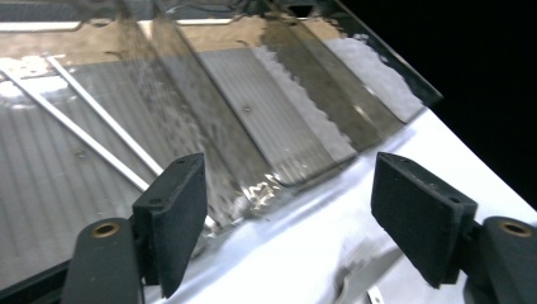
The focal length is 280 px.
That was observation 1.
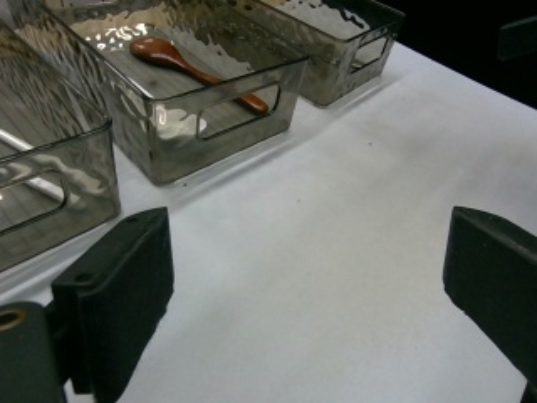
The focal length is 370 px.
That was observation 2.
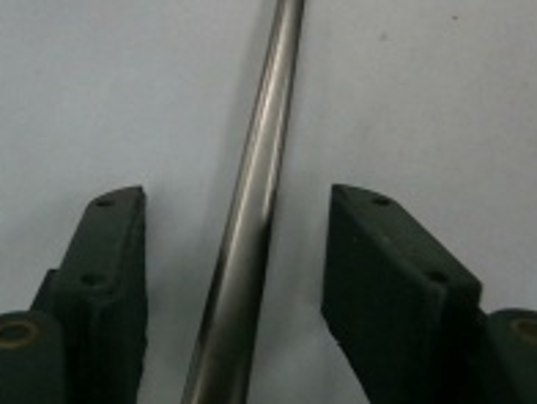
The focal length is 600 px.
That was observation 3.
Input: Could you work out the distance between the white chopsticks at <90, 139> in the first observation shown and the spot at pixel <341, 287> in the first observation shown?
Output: 27.2 cm
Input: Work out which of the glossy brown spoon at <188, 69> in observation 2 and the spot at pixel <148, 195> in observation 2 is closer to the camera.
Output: The spot at pixel <148, 195> in observation 2
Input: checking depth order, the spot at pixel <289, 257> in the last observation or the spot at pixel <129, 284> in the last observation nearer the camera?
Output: The spot at pixel <129, 284> in the last observation
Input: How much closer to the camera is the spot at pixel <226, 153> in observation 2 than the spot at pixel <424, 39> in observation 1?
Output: 57.1 cm
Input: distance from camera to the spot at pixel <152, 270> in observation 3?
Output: 10.9 cm
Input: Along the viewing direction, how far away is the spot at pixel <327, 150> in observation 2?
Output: 35.0 cm
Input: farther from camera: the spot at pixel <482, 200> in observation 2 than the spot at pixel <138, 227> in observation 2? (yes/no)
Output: Yes
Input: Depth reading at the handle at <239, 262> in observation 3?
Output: 11.0 cm
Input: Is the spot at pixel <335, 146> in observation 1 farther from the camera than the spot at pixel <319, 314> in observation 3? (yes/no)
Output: Yes
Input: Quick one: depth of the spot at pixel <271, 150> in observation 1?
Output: 32.6 cm
